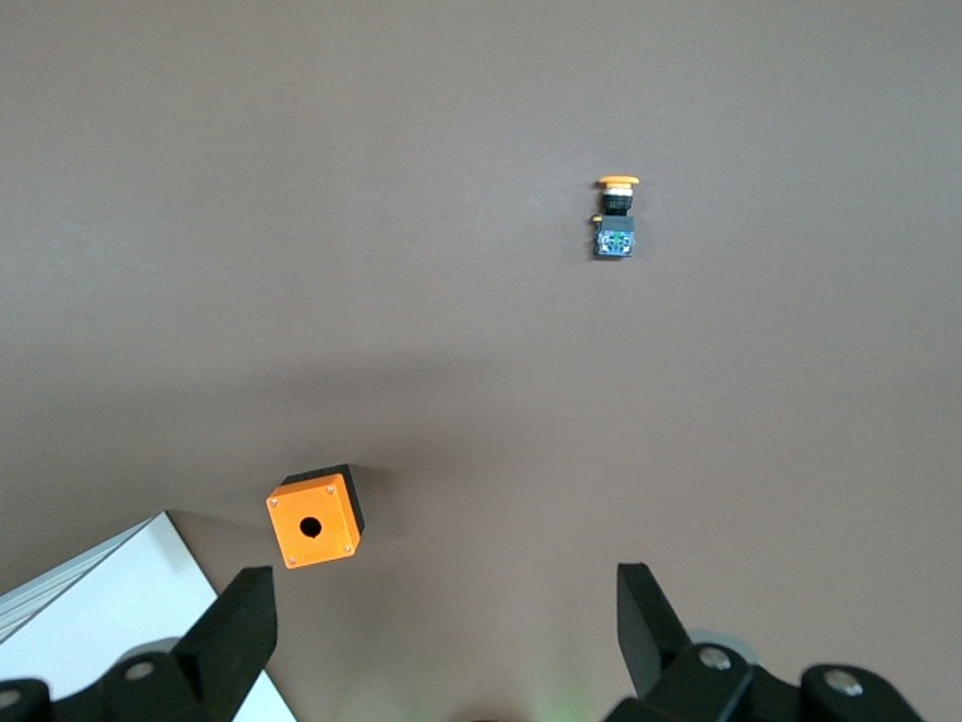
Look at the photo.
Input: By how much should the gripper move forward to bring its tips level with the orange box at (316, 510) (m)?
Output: ~0.400 meters
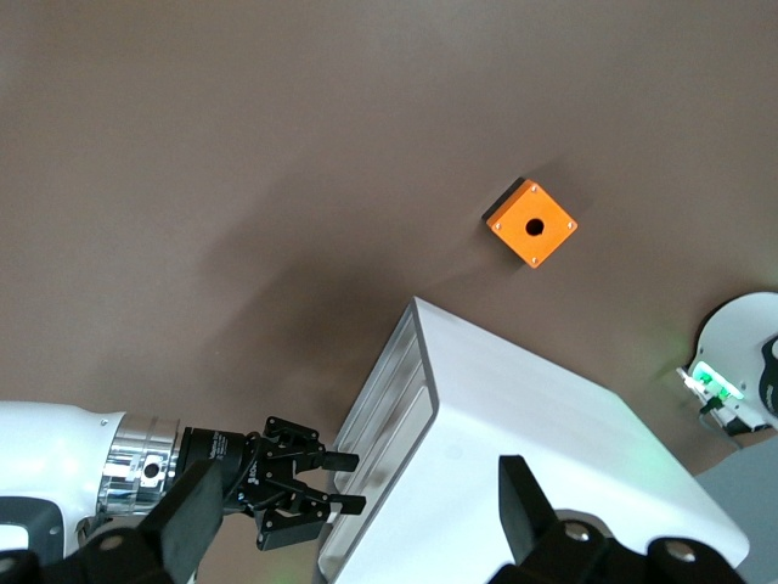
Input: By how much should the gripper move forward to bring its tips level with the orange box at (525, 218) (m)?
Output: ~0.400 meters
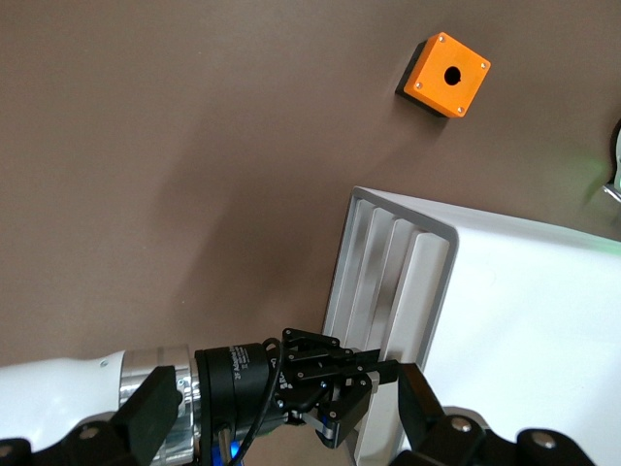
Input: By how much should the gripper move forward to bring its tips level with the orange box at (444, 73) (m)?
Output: ~0.312 meters
